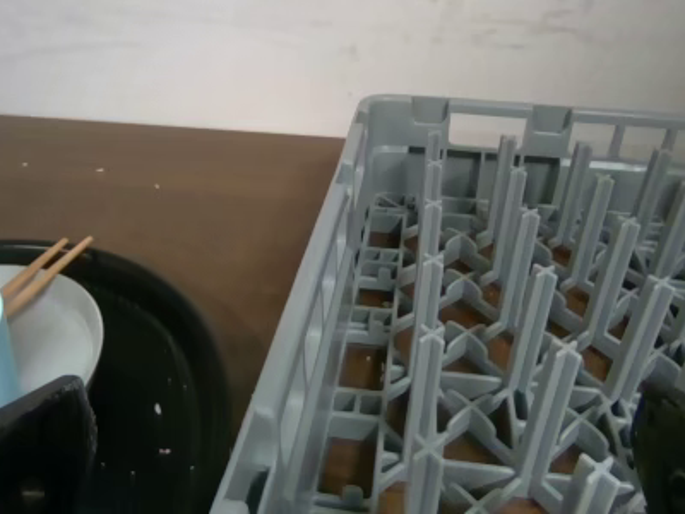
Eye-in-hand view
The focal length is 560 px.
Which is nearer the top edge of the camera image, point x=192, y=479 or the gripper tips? The gripper tips.
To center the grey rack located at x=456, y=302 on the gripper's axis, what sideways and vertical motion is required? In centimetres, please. right by 6.5 and down by 13.9
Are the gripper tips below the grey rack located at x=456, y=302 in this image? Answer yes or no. Yes.
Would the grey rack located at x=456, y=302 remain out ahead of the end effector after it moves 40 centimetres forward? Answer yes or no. No.
